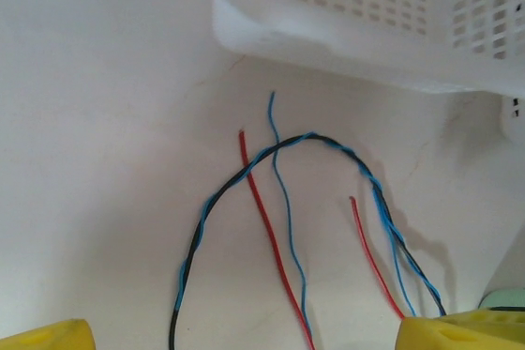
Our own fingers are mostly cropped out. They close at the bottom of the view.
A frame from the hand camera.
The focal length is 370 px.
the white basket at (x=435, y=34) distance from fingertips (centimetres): 31.0
